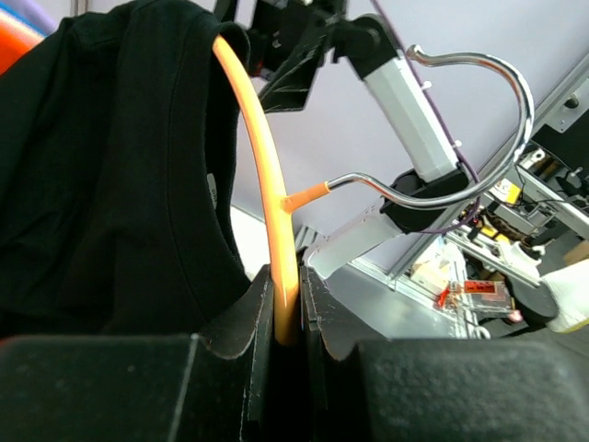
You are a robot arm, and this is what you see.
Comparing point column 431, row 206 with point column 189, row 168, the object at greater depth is point column 431, row 206.
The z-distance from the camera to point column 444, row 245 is 1084 mm.
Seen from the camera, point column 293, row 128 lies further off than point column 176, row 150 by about 699 mm.
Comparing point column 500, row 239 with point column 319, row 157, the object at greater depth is point column 500, row 239.
